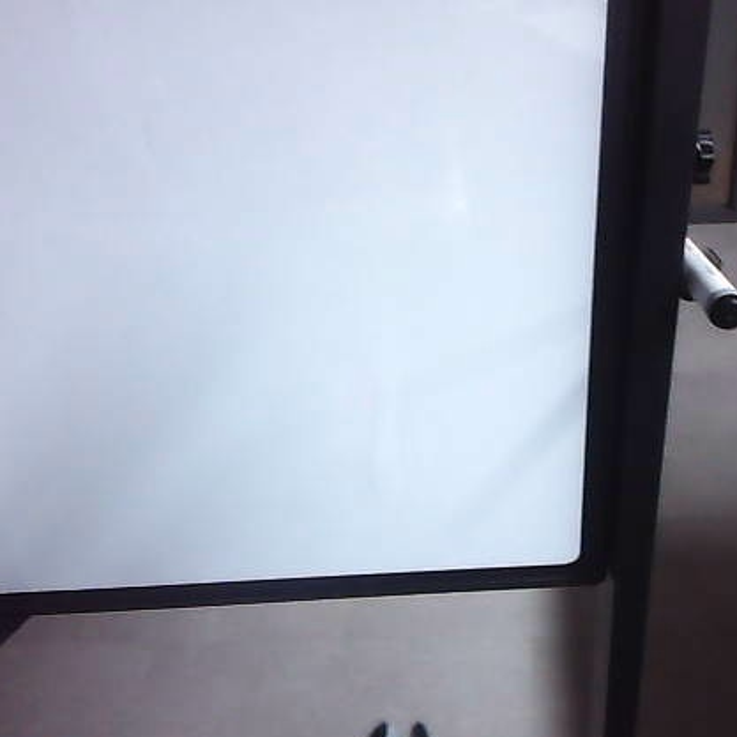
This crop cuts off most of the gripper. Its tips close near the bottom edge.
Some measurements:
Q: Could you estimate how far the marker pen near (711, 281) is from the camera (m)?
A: 0.360
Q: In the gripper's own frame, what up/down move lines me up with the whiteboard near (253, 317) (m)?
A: down by 0.070
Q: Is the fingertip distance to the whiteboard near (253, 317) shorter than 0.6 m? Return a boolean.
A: true
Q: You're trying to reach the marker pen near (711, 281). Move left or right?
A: right
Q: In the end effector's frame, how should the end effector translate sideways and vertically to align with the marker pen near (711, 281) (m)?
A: right by 0.108, then down by 0.053
